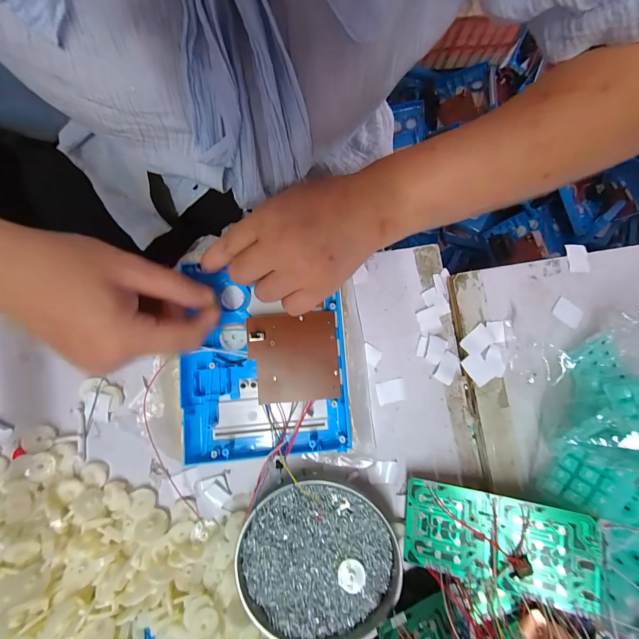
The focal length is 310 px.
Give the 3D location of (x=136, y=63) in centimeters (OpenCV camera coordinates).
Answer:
(-9.9, -13.9, 17.1)

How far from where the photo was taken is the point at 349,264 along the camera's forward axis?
0.230 meters

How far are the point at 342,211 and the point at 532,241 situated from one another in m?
0.688

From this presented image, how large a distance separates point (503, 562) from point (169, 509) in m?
0.291

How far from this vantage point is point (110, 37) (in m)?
0.162

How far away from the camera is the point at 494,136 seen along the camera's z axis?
0.201 m

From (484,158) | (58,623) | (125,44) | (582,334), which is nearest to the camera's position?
(125,44)

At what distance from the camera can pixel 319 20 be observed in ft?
0.524

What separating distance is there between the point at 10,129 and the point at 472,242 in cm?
102.7

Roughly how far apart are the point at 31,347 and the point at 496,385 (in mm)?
441

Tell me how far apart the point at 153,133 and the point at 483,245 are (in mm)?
698

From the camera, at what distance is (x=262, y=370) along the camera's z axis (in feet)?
0.848

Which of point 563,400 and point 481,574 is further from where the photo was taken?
point 563,400

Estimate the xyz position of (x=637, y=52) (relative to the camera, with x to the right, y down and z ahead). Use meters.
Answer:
(0.187, -0.157, 0.175)

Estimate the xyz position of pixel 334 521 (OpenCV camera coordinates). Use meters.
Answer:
(0.014, 0.182, 0.282)

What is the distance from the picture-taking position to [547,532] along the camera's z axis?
24.5 cm

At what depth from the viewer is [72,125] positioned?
1.043 ft

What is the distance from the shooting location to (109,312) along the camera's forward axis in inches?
6.93

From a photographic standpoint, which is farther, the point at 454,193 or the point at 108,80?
the point at 454,193

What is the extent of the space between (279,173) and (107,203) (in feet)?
0.870

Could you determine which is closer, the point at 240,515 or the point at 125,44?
the point at 125,44

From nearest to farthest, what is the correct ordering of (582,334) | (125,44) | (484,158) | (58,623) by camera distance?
1. (125,44)
2. (484,158)
3. (58,623)
4. (582,334)

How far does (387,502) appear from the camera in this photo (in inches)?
11.54
